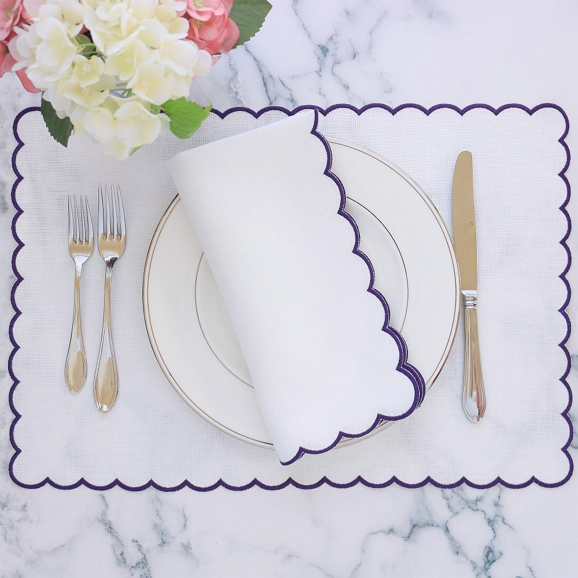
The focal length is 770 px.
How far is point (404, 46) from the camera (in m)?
0.720
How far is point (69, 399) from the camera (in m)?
0.699
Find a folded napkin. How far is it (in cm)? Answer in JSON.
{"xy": [296, 286], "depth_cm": 64.2}
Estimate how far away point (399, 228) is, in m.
0.673
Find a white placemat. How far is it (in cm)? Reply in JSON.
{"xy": [229, 461], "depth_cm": 70.1}
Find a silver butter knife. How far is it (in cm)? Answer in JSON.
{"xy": [467, 282], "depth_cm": 68.7}
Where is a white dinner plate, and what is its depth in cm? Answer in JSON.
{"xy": [388, 249], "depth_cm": 67.6}
